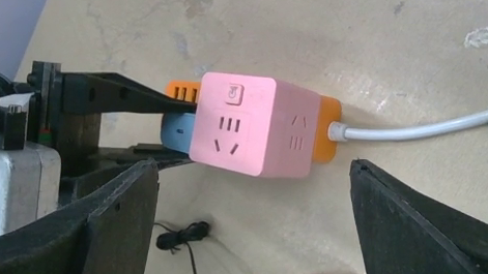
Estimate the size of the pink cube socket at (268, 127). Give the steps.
Physical span ≈ 7.7 cm
Edges: (196, 116), (314, 135)
Apparent span = √((314 − 196)² + (135 − 116)²) = 120 px
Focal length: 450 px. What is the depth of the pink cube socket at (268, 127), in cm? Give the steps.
Depth = focal length × physical span ÷ apparent span = 450 × 7.7 ÷ 120 = 28.9 cm
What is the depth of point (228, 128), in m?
0.279
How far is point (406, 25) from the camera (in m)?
0.317
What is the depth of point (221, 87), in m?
0.286
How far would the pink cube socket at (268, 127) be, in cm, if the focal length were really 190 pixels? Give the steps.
Depth = focal length × physical span ÷ apparent span = 190 × 7.7 ÷ 120 = 12.2 cm
